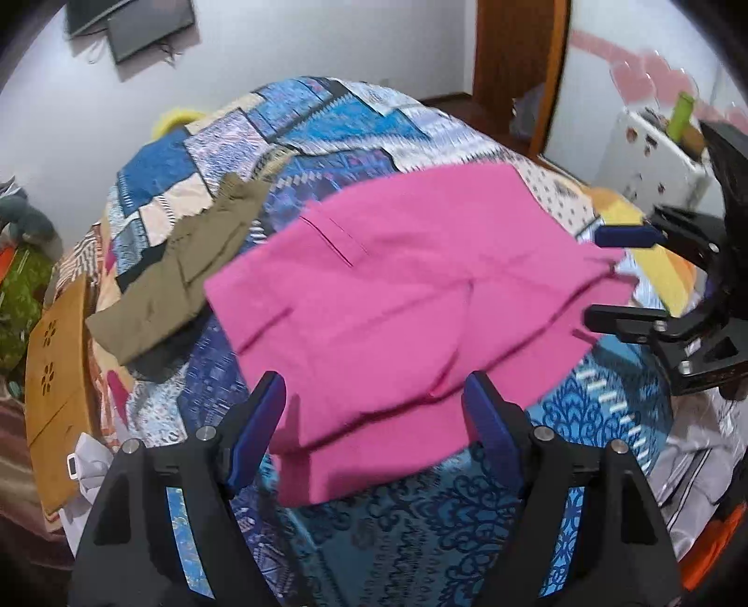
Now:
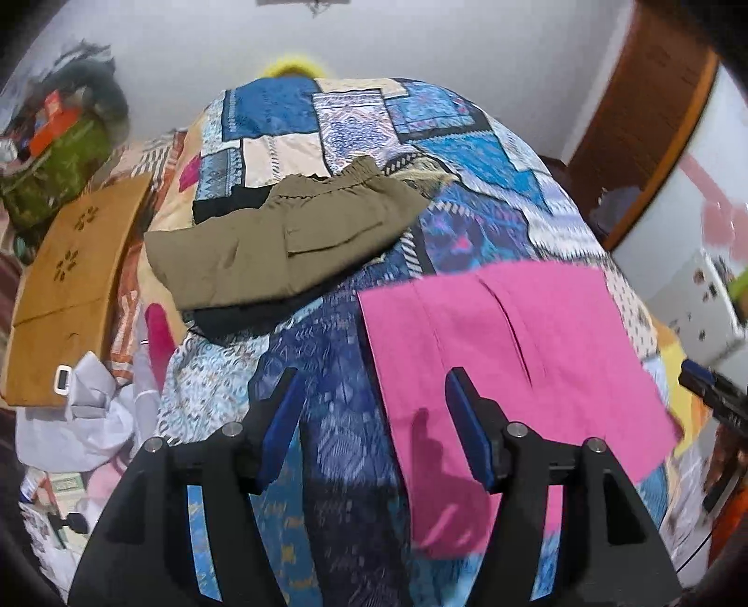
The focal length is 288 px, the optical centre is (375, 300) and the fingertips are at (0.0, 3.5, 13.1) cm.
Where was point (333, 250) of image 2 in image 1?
[213, 265]
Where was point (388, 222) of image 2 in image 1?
[247, 220]
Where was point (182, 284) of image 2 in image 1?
[119, 346]
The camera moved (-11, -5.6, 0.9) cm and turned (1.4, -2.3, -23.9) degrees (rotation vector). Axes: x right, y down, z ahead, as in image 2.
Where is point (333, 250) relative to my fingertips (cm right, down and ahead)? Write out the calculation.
In image 1: (213, 265)
Lens distortion: too large to triangulate
Estimated depth ≈ 32.0 cm
Right of the camera ≈ -4.8 cm
Down from the camera ≈ -5.8 cm
Offset = (right, down, depth) − fingertips = (-4.8, -5.8, 32.0) − (0.0, 3.5, 13.1) = (-4.8, -9.3, 18.9) cm
If I closed now, would that point be between the fingertips? no
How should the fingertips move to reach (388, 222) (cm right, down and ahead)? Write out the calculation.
In image 1: (247, 220)
Lens distortion: too large to triangulate
Estimated depth ≈ 33.0 cm
Right of the camera ≈ 1.5 cm
Down from the camera ≈ -9.2 cm
Offset = (right, down, depth) − fingertips = (1.5, -9.2, 33.0) − (0.0, 3.5, 13.1) = (1.5, -12.7, 19.9) cm
If I closed now, would that point be between the fingertips? no
